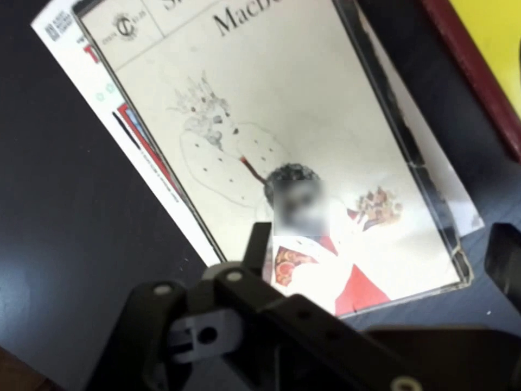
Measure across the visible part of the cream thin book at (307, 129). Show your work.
True span ≈ 11.0 cm
Edge pixels: (182, 187), (387, 93)
Span in pixels = sqrt((387 - 182)^2 + (187 - 93)^2) = 226 px
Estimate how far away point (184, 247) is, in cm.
22.8
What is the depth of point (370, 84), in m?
0.170
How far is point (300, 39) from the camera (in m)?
0.169
